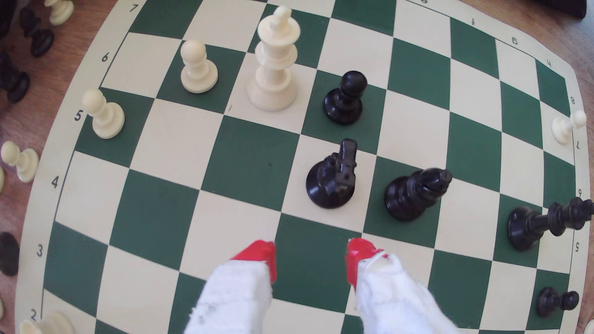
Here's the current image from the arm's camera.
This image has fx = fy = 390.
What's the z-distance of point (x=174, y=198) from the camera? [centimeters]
~15.9 cm
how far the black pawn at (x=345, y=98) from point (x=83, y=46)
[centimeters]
~15.6 cm
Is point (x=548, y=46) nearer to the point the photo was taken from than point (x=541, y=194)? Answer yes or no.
no
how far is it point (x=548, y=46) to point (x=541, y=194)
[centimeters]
~13.5 cm
